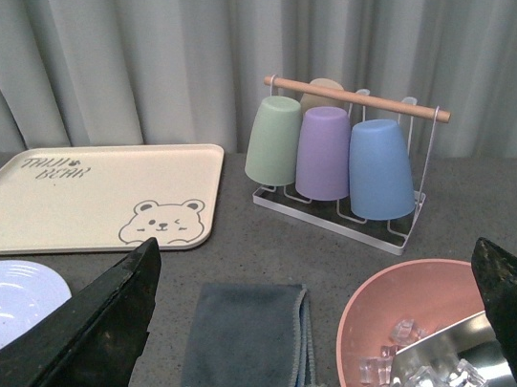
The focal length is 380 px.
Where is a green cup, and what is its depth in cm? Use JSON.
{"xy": [275, 129], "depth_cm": 48.8}
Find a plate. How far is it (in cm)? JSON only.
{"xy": [16, 293], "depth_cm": 42.0}
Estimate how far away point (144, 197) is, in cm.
59.9
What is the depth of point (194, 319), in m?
0.40
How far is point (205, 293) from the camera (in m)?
0.43
